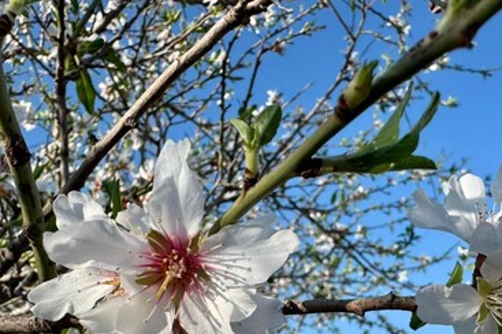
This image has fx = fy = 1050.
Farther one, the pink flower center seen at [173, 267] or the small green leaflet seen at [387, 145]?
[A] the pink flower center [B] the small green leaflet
A
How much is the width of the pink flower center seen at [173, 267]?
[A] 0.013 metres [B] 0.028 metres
A
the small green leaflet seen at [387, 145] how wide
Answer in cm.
0.7 centimetres
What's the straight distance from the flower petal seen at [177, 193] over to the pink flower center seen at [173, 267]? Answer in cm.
1.6 centimetres
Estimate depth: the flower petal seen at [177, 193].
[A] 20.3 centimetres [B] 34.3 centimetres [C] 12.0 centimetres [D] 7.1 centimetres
A
